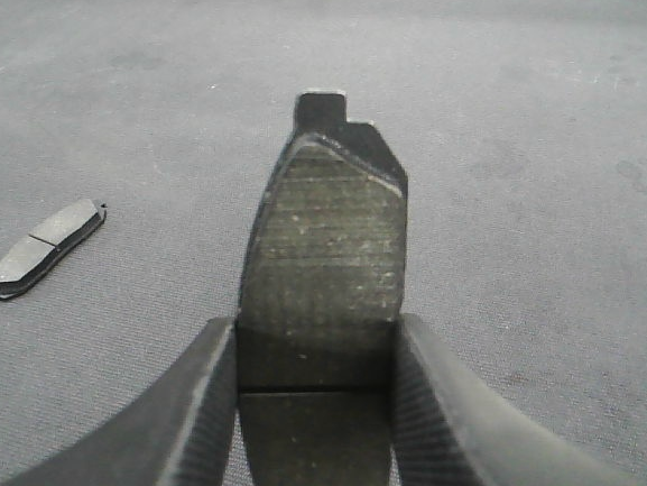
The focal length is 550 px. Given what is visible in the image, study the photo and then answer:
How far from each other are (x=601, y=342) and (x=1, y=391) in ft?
1.25

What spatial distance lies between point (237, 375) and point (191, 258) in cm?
32.2

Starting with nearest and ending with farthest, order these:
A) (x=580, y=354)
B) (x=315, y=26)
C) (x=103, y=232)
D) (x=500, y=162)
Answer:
(x=580, y=354), (x=103, y=232), (x=500, y=162), (x=315, y=26)

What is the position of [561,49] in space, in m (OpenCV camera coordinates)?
(0.275, -0.224, 0.642)

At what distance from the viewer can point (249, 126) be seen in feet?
1.82

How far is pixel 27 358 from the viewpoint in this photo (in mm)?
372

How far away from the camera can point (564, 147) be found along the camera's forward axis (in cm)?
50.8

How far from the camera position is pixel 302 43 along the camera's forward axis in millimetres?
684

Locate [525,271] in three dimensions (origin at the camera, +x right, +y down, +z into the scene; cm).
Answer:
(14.5, 2.0, 40.6)

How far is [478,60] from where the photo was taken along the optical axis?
25.01 inches

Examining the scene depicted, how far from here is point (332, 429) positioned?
0.402 feet

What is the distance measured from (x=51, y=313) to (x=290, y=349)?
33.8 centimetres

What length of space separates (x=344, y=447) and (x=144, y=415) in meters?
0.06

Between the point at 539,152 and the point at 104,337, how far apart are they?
15.52 inches

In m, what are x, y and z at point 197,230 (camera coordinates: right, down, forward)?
(-0.102, -0.010, 0.450)

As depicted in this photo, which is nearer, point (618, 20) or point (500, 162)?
point (500, 162)

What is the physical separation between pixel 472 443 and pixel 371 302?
0.155 ft

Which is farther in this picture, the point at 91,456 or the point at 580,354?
the point at 580,354

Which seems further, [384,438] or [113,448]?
[384,438]

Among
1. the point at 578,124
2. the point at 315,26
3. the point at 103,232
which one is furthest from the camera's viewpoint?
the point at 315,26

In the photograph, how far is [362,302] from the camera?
0.12 meters

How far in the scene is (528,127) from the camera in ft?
1.75

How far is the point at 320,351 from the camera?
0.12 m
